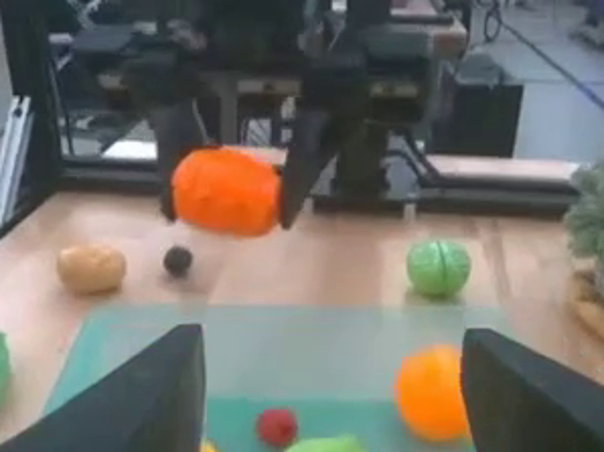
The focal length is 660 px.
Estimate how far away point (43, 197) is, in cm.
74.2
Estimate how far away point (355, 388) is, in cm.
43.0
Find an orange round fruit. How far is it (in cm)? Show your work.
Pixel: (428, 392)
Edge pixels: (425, 348), (434, 441)
Span in the image = √((434 - 425)² + (441 - 348)²) = 93 px
True span ≈ 5.4 cm
Distance from the camera = focal length · true span / span in the image = 660 · 5.4 / 93 = 38.3 cm
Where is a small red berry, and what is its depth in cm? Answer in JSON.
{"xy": [274, 426], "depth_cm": 38.8}
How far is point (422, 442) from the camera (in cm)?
39.6
